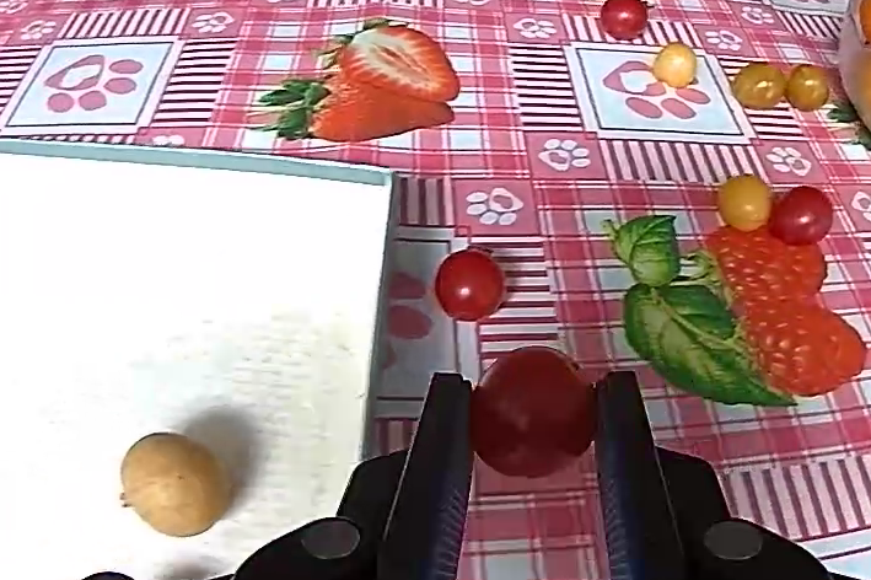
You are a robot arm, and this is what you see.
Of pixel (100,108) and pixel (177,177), pixel (177,177) is higher.
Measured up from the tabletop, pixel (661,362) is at 0 mm.
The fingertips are 71 mm off the tabletop.
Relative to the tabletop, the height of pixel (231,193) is 25 mm.
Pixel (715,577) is 110 mm above the tabletop.
